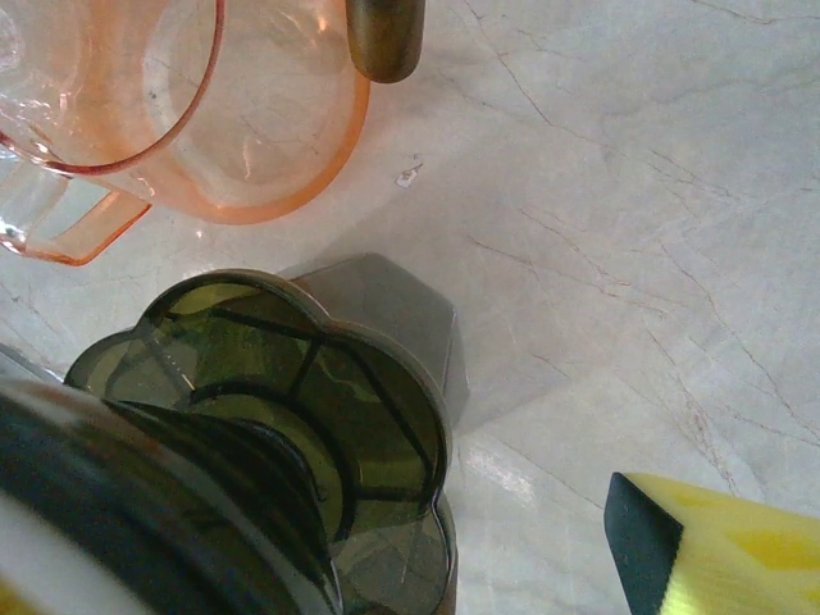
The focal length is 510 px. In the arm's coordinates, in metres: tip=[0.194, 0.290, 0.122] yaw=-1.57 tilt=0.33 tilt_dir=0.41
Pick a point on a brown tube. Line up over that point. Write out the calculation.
Brown tube: at (386, 28)
Going straight down, the gripper lands at: (420, 466)
Error right in the image ≈ -0.013 m
Error up in the image ≈ 0.103 m
Image right, in the arm's axes = (cos(yaw), sin(yaw)) = (cos(-1.57), sin(-1.57)) = (0.001, -1.000)
Image up, in the arm's axes = (-sin(yaw), cos(yaw)) = (1.000, 0.001)
Move = error right × image right + error up × image up = -0.013 × (0.001, -1.000) + 0.103 × (1.000, 0.001) = (0.103, 0.013) m
New position = tip + move = (0.194, 0.290) + (0.103, 0.013) = (0.297, 0.303) m
Length of the move = √(0.103² + 0.013²) = 0.104 m
Lined up before the move (within 0.02 m)? 0.104 ≥ 0.02, so no
